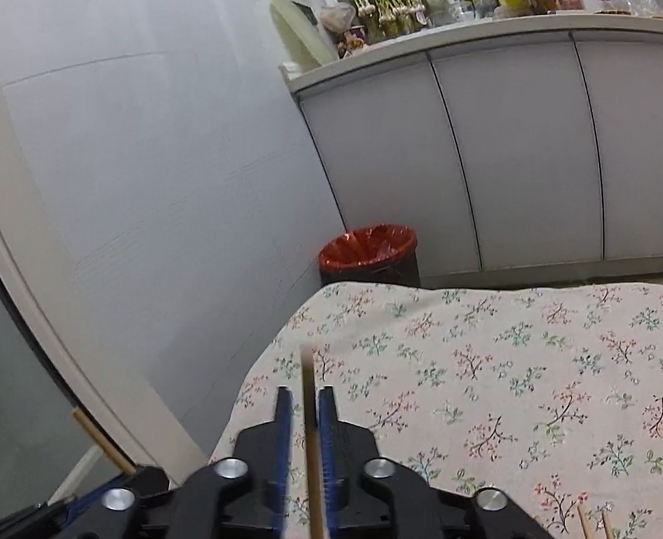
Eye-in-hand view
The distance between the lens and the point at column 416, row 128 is 35.5 inches.
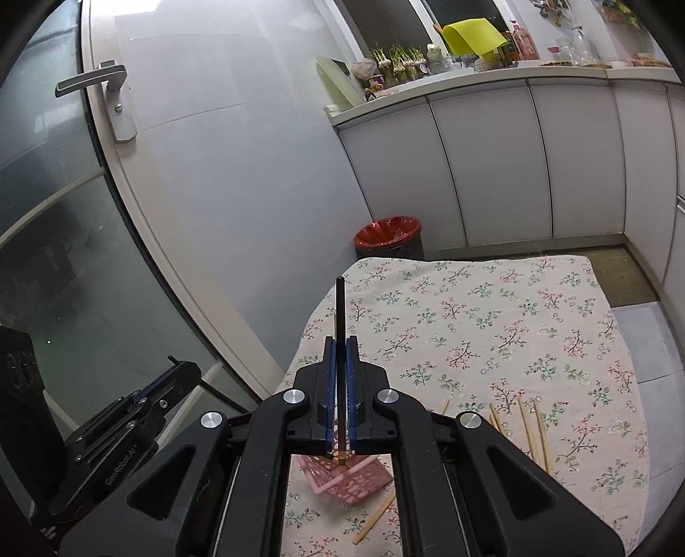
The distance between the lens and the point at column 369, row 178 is 41.5 inches.
